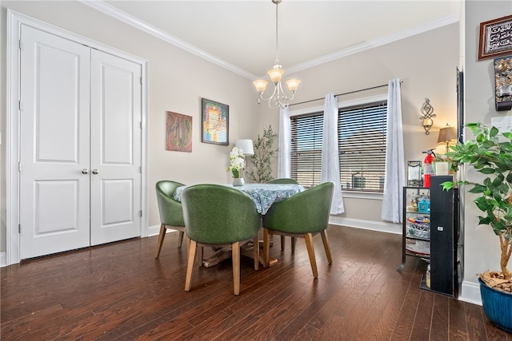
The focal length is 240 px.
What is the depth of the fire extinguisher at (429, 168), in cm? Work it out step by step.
Edges: (429, 149), (426, 187)
True size ≈ 38.5 cm
Size in the image = √((429 - 426)² + (187 - 149)²) = 38 px
Distance from the camera = focal length × true size / size in the image = 240 × 38.5 / 38 = 243.2 cm
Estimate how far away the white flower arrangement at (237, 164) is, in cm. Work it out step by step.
Edges: (238, 148), (234, 178)
True size ≈ 33.5 cm
Size in the image = √((238 - 234)² + (178 - 148)²) = 30 px
Distance from the camera = focal length × true size / size in the image = 240 × 33.5 / 30 = 268.0 cm
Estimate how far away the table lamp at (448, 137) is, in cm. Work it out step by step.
Edges: (452, 126), (439, 144)
True size ≈ 28.1 cm
Size in the image = √((452 - 439)² + (144 - 126)²) = 22 px
Distance from the camera = focal length × true size / size in the image = 240 × 28.1 / 22 = 306.5 cm
